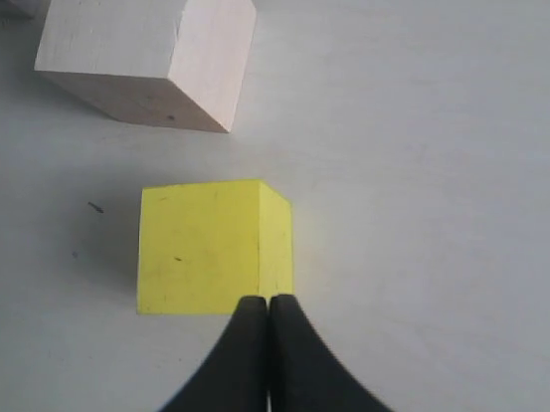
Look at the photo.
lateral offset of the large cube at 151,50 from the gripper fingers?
Left by 5 cm.
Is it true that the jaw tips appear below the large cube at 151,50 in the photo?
Yes.
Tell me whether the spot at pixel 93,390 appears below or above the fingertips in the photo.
Below.
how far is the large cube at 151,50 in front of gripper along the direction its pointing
14 cm.
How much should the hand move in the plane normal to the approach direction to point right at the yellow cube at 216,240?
Left by 2 cm; down by 2 cm.
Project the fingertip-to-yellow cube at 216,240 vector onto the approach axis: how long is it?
10 cm.
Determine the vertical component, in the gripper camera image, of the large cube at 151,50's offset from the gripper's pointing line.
Up by 6 cm.
